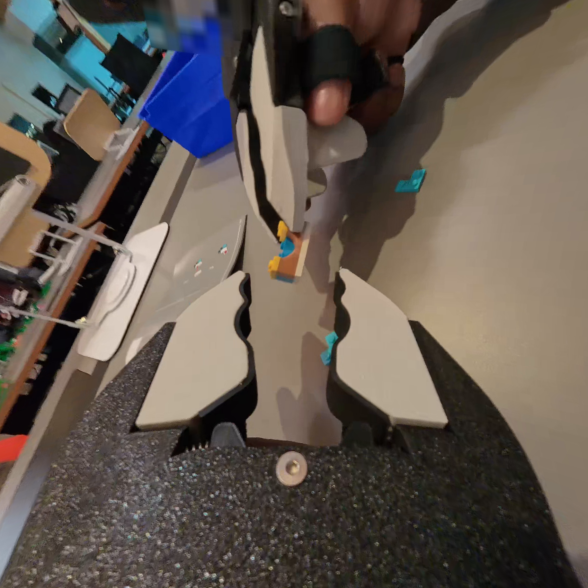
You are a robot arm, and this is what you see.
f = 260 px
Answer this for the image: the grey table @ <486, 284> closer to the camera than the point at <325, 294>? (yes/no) Yes.
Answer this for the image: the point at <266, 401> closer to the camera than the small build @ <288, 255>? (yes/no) No.
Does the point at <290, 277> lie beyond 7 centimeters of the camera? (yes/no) Yes.
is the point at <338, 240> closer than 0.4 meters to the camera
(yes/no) Yes.
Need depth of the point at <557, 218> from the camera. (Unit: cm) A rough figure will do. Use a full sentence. In this image, the depth of the point at <557, 218> is roughly 12 centimeters.
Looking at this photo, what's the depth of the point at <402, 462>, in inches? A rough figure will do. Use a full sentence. From the lens, the point at <402, 462> is about 2 inches away.
